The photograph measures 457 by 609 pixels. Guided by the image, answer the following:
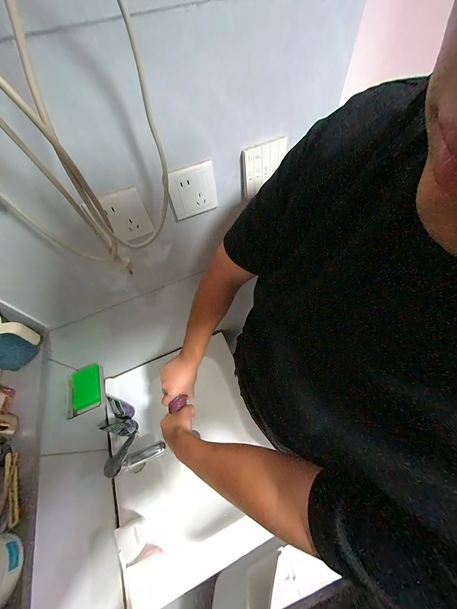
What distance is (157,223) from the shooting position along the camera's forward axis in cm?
40.0

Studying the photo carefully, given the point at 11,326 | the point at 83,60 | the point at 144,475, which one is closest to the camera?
the point at 83,60

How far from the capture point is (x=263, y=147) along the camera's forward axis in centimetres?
37.1

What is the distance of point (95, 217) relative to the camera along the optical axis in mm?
259

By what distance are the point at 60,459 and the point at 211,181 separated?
734 mm

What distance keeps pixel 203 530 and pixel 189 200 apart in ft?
2.732

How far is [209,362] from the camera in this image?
806 millimetres

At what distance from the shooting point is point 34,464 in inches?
13.68

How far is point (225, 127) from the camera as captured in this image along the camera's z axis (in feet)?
1.111

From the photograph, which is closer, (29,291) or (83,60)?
(83,60)

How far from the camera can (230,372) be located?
79.8 centimetres

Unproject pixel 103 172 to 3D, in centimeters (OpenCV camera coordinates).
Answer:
(-18.5, -19.6, 30.7)

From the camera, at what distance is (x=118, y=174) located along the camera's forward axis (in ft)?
1.046

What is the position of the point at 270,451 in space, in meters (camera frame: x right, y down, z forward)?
(0.067, 0.234, 0.330)

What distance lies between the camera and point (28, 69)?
0.526ft

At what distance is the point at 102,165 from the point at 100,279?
22.6cm

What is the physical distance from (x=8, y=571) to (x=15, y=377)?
0.928 ft

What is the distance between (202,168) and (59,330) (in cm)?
49.7

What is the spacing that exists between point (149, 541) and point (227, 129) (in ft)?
3.111

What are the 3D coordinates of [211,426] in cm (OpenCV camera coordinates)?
(-5.7, 40.8, 69.2)

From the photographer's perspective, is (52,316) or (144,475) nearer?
(52,316)

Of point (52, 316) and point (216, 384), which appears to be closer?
point (52, 316)

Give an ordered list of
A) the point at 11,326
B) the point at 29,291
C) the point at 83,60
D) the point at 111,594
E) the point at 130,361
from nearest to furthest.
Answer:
the point at 83,60, the point at 11,326, the point at 29,291, the point at 111,594, the point at 130,361
